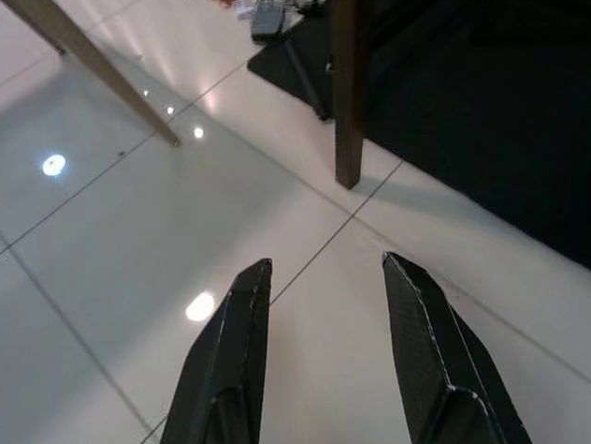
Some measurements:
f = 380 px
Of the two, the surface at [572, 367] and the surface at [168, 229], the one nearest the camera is the surface at [572, 367].
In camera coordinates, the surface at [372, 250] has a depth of 83 cm.
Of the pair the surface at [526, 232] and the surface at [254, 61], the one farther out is the surface at [254, 61].
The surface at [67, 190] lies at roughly 99 cm from the camera.
